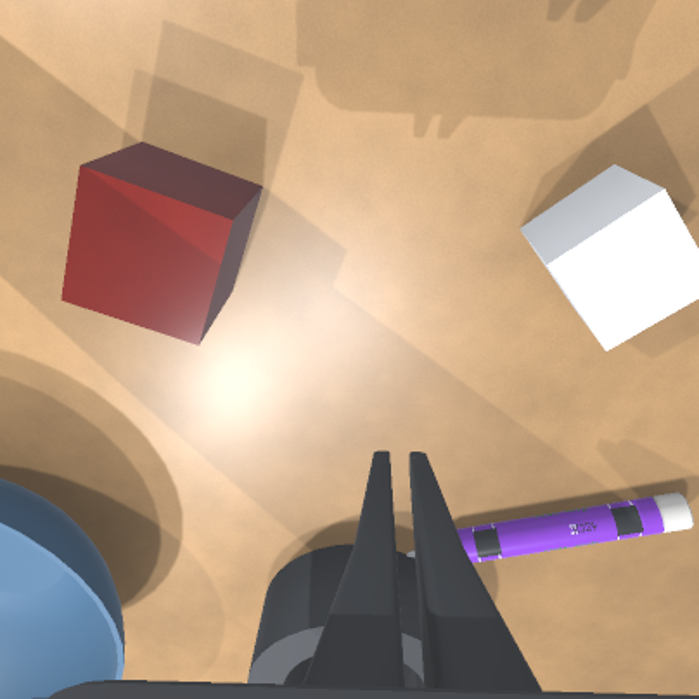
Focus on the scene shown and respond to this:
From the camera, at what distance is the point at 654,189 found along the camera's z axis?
175mm

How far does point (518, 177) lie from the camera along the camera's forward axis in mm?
213

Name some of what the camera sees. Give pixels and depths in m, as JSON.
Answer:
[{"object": "cube", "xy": [620, 255], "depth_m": 0.183}, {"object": "marker", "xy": [577, 528], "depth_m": 0.281}]

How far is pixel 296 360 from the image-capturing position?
26.0 cm

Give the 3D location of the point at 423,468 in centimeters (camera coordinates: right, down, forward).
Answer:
(1.7, 2.7, 12.7)

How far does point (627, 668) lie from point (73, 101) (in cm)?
43.4

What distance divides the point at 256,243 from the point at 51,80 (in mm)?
97

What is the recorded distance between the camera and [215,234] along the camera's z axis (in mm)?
180

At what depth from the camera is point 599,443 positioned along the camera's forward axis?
274 millimetres

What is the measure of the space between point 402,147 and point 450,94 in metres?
0.026

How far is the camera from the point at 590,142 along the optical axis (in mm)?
205

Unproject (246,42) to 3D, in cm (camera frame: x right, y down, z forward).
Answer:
(-3.7, -11.2, 19.5)

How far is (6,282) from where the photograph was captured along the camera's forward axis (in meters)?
0.248

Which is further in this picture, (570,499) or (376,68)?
(570,499)

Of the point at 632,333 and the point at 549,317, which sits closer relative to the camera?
the point at 632,333

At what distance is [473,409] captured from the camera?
0.878ft
